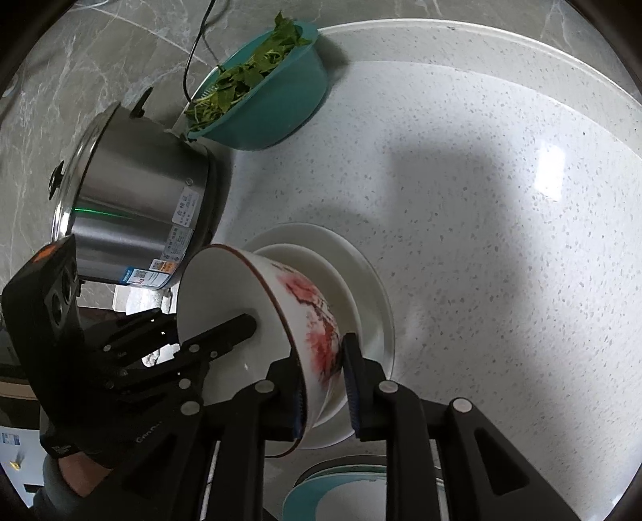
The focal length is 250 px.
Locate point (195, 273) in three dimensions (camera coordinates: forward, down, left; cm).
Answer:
(14.9, -0.2, 8.4)

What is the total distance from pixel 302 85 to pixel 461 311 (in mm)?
258

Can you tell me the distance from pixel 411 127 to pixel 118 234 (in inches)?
12.37

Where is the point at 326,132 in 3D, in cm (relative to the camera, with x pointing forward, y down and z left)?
(23.2, -15.6, -0.5)

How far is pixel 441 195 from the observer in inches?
6.63

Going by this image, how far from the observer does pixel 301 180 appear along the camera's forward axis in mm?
240

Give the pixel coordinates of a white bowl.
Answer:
[317,272]

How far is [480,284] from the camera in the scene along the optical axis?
14.8cm

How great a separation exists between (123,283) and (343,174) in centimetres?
29.9

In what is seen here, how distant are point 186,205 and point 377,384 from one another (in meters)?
0.269

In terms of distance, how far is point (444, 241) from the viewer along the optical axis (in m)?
0.165

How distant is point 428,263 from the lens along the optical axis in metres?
0.170

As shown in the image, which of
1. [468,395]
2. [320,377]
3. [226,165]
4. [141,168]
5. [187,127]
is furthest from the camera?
[226,165]

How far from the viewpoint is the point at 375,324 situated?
5.54 inches

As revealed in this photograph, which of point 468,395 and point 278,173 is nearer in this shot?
point 468,395

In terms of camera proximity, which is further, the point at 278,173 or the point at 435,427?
the point at 278,173

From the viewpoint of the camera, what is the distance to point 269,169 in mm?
268

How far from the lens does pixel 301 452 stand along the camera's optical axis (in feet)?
0.664

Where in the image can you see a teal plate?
(305,493)
